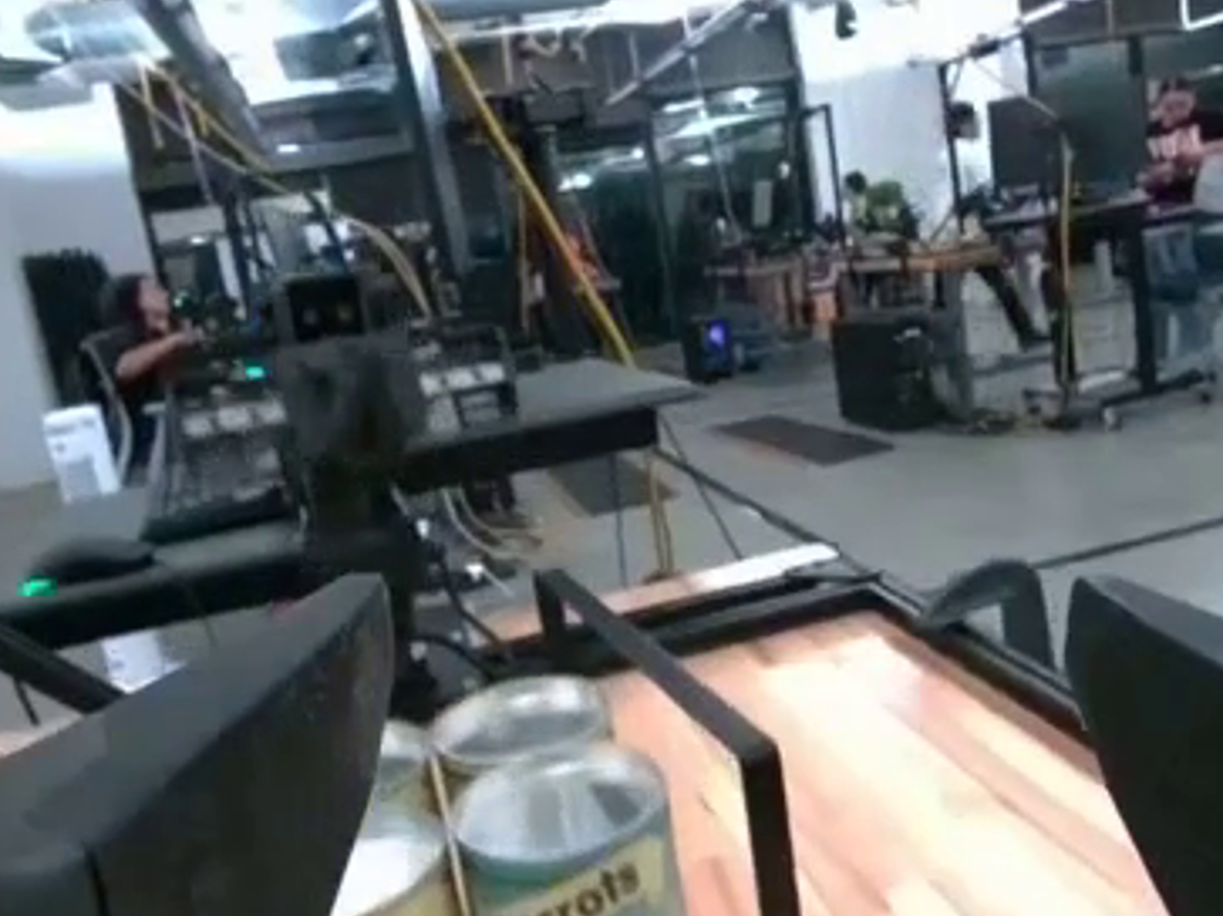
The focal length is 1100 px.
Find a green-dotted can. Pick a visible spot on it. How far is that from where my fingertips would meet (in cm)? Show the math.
Where the fingertips would meet: pixel (748, 613), depth ≈ 10.9 cm
Green-dotted can: pixel (534, 718), depth ≈ 39.8 cm
Ahead = object depth - fingertip depth = 39.8 - 10.9 = 28.9 cm
Right of the fingertips ≈ -5.0 cm
Down from the fingertips ≈ 8.8 cm
Total distance = sqrt(ahead^2 + right^2 + down^2) = sqrt(28.9^2 + (-5.0)^2 + 8.8^2) = 30.6 cm
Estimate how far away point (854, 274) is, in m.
4.832
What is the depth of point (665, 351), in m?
5.305
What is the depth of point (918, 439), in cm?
452.4
